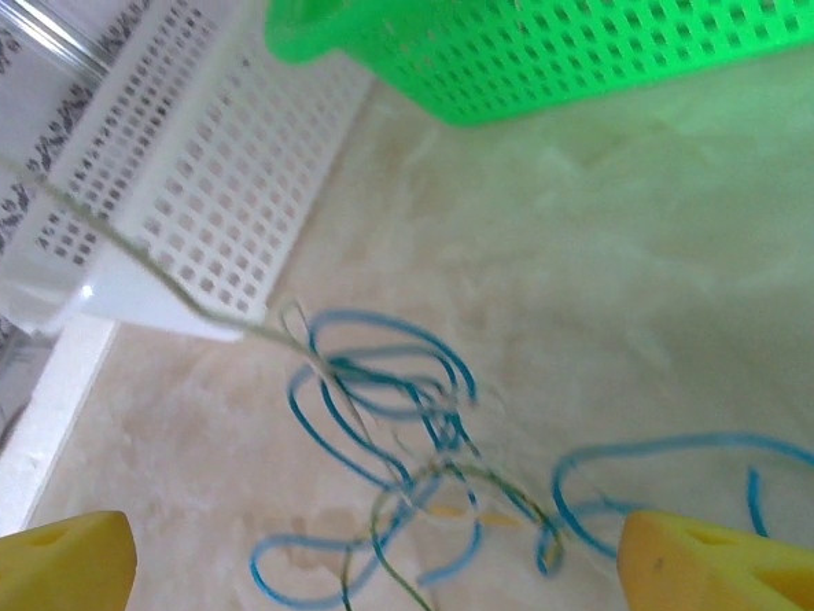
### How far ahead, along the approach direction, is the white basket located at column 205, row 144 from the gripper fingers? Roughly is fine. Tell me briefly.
Something like 20 cm.

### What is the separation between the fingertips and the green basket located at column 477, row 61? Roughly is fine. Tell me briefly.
18 cm away.

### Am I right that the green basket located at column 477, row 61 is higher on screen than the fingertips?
Yes.

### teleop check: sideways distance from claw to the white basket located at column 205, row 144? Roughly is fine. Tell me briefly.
Just about 8 cm to the left.

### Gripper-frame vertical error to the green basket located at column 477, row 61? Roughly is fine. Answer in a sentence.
You'd move 8 cm up.

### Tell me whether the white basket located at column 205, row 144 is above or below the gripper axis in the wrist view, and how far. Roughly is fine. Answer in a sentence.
Offset is 4 cm up.

